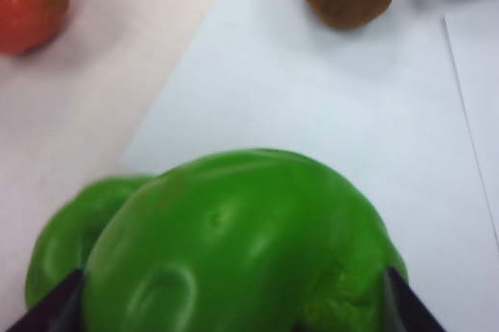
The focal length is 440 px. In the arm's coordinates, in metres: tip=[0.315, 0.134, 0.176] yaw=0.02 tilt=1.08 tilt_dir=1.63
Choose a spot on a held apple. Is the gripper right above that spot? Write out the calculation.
Held apple: at (241, 250)
Spot straight below the gripper: (234, 275)
Offset right in the image: about 0.004 m
Offset up in the image: about 0.002 m
Image right, in the arm's axes = (cos(yaw), sin(yaw)) = (cos(0.02), sin(0.02)) = (1.000, 0.020)
Image up, in the arm's axes = (-sin(yaw), cos(yaw)) = (-0.020, 1.000)
Move = offset right * image right + offset up * image up = 0.004 * (1.000, 0.020) + 0.002 * (-0.020, 1.000) = (0.004, 0.002) m
New position = tip + move = (0.315, 0.134) + (0.004, 0.002) = (0.319, 0.136) m
Distance to move = sqrt(0.004^2 + 0.002^2) = 0.004 m
Lined up (within 0.02 m)? 0.004 < 0.02, so yes
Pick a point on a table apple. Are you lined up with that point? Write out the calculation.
Table apple: at (67, 236)
Spot straight below the gripper: (234, 275)
Offset right in the image: about -0.082 m
Offset up in the image: about 0.027 m
Image right, in the arm's axes = (cos(yaw), sin(yaw)) = (cos(0.02), sin(0.02)) = (1.000, 0.020)
Image up, in the arm's axes = (-sin(yaw), cos(yaw)) = (-0.020, 1.000)
Move = offset right * image right + offset up * image up = -0.082 * (1.000, 0.020) + 0.027 * (-0.020, 1.000) = (-0.083, 0.025) m
New position = tip + move = (0.315, 0.134) + (-0.083, 0.025) = (0.232, 0.159) m
Distance to move = sqrt((-0.083)^2 + 0.025^2) = 0.087 m
Lined up (within 0.02 m)? 0.087 >= 0.02, so no
